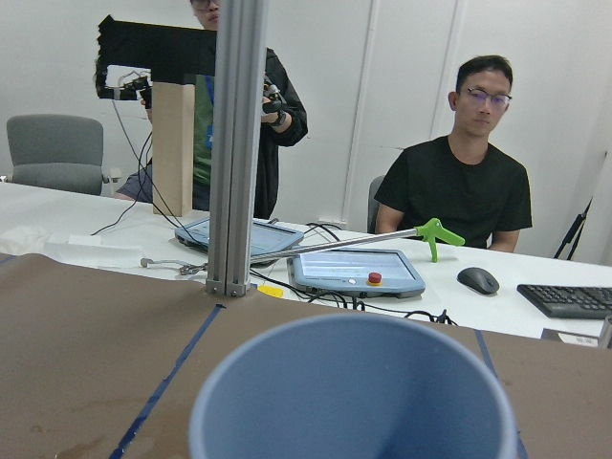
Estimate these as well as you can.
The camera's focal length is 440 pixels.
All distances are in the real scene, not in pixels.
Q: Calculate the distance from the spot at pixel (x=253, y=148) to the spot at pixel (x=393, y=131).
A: 199.0 centimetres.
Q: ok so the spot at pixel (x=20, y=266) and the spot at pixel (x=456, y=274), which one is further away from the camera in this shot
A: The spot at pixel (x=456, y=274).
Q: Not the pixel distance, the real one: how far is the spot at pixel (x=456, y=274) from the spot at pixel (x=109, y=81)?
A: 124.1 centimetres.
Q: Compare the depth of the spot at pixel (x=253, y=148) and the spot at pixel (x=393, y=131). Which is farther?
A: The spot at pixel (x=393, y=131).
